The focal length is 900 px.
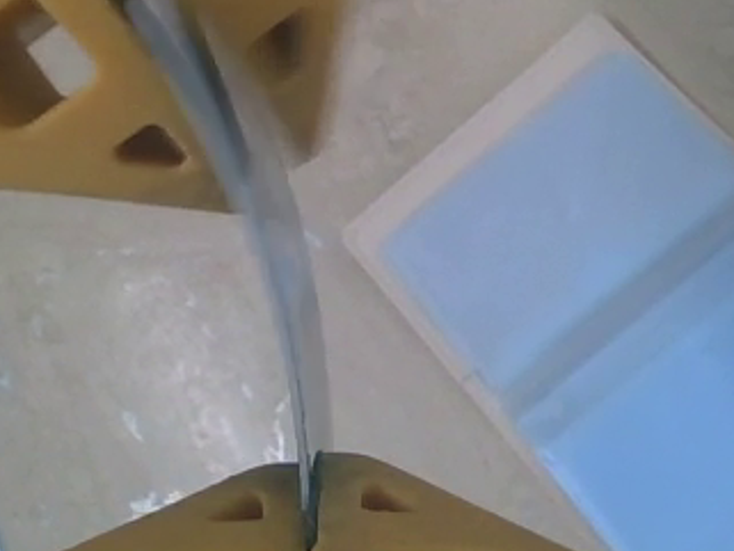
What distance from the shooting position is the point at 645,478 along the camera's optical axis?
251 mm

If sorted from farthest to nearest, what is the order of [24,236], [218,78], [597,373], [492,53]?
1. [24,236]
2. [492,53]
3. [597,373]
4. [218,78]

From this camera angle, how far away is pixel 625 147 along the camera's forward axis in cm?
26.7

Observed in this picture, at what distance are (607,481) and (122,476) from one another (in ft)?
0.49

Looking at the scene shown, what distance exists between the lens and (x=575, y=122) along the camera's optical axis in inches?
10.73

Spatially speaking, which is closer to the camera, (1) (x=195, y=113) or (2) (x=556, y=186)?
(1) (x=195, y=113)

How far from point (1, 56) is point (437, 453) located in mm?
211

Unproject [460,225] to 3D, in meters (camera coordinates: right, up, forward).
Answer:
(0.028, 0.016, 0.276)

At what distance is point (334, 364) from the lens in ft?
0.93

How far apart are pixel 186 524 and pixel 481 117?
222 millimetres

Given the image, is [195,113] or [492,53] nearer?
[195,113]

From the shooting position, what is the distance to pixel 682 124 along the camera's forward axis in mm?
265

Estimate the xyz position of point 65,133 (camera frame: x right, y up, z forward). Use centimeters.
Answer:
(-2.7, 1.3, 7.9)

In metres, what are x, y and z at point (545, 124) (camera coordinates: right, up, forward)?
(0.054, 0.046, 0.275)

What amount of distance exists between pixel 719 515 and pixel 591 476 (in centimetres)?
3.2

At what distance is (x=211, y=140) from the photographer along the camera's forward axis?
0.271 ft

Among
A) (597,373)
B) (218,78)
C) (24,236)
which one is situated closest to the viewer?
(218,78)

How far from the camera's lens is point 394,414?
0.904ft

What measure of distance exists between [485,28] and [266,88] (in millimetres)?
218

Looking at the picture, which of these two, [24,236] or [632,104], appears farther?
[24,236]

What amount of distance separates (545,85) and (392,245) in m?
0.07

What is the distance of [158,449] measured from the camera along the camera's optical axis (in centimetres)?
29.5

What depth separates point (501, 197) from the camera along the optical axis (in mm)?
274
